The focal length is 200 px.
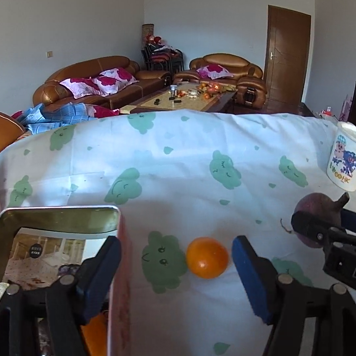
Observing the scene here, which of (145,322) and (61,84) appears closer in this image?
(145,322)

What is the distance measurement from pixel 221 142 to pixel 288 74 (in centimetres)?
417.6

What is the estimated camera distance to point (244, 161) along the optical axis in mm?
307

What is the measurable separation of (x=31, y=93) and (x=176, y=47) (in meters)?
3.001

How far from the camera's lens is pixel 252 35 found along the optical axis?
9.866 ft

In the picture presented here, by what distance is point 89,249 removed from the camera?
0.185 m

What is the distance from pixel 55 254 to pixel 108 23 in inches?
150.24

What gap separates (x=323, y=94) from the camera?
2532 mm

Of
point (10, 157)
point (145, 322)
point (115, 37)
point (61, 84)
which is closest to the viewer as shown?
point (145, 322)

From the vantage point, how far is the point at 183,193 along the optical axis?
0.842ft

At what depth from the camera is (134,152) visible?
0.953ft

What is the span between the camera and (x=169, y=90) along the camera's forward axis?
6.516 feet

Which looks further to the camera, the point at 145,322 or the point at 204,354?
the point at 145,322

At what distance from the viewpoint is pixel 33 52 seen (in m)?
1.641

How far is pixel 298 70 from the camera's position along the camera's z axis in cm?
310.0

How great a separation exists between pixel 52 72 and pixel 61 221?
281.6cm

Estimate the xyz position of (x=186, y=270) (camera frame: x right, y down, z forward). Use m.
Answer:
(0.008, 0.085, 0.172)

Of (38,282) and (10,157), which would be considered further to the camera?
(10,157)

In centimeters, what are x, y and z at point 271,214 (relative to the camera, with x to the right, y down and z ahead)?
(11.5, 4.4, 22.7)

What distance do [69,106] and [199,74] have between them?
8.021ft

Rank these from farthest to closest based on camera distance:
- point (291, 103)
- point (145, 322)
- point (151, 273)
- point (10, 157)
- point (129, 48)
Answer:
1. point (291, 103)
2. point (129, 48)
3. point (10, 157)
4. point (151, 273)
5. point (145, 322)

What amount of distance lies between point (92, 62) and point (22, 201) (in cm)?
295.3

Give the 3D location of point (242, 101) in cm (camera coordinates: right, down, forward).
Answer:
(100.4, -118.3, 284.6)
